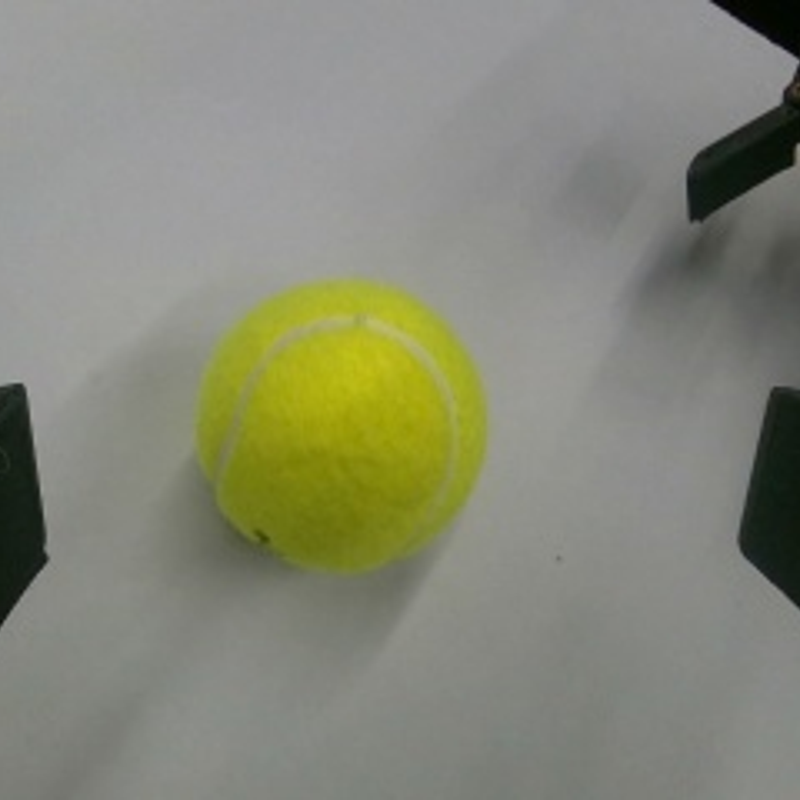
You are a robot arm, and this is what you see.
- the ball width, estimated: 6 cm
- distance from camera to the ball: 14 cm
